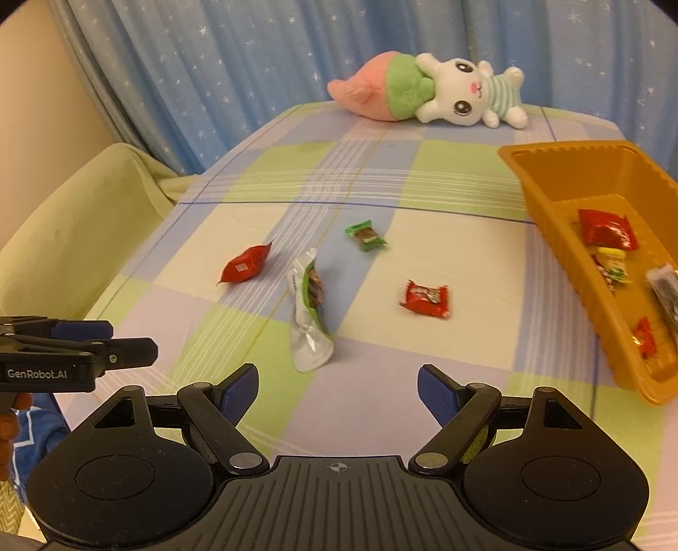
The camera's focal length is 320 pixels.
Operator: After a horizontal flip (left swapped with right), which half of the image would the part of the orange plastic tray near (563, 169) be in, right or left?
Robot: Left
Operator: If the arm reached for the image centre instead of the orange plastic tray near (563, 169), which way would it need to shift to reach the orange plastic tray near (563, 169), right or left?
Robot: Right
